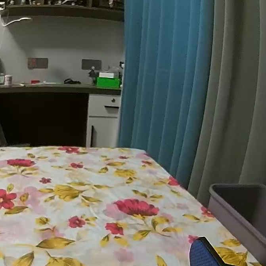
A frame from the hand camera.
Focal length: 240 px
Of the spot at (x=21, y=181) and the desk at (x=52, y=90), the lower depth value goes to the spot at (x=21, y=181).
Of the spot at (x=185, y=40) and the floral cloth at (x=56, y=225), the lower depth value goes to the floral cloth at (x=56, y=225).
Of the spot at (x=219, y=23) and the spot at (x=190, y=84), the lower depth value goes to the spot at (x=219, y=23).
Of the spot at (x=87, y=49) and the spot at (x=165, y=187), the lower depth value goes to the spot at (x=165, y=187).
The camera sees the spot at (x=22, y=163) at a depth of 60 cm.
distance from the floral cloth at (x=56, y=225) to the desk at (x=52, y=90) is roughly 123 cm
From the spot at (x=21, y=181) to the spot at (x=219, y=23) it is 71 cm.
